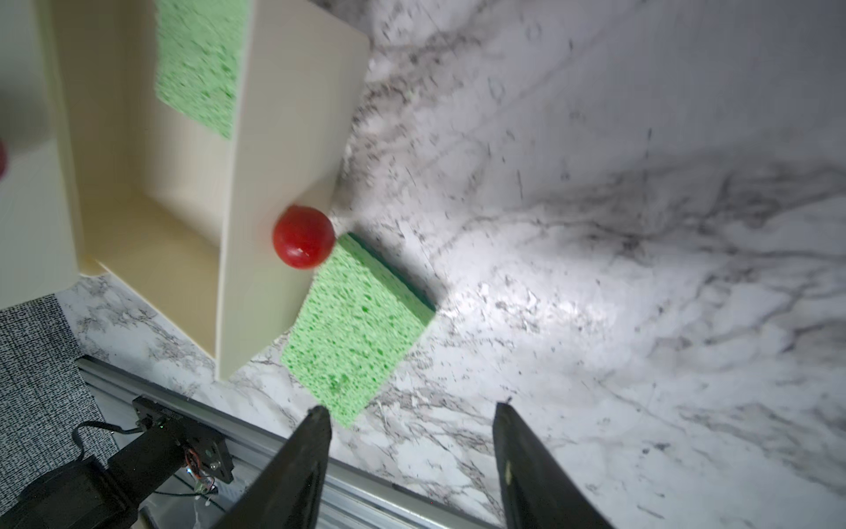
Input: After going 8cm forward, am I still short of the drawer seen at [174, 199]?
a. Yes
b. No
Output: a
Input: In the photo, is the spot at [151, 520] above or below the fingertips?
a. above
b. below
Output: b
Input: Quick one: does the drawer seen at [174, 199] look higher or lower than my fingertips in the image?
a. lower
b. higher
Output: b
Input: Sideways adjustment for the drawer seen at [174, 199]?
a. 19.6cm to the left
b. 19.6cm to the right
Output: a
